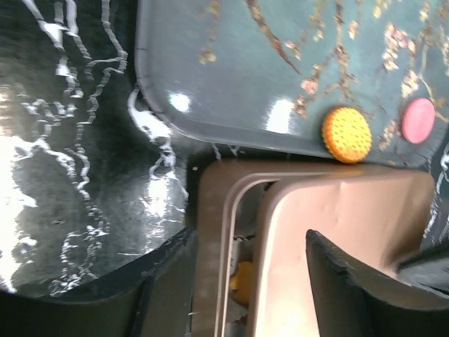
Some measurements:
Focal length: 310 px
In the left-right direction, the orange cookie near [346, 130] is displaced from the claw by 7 cm to the right.
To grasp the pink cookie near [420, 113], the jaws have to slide right.
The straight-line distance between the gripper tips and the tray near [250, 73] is 13 cm.
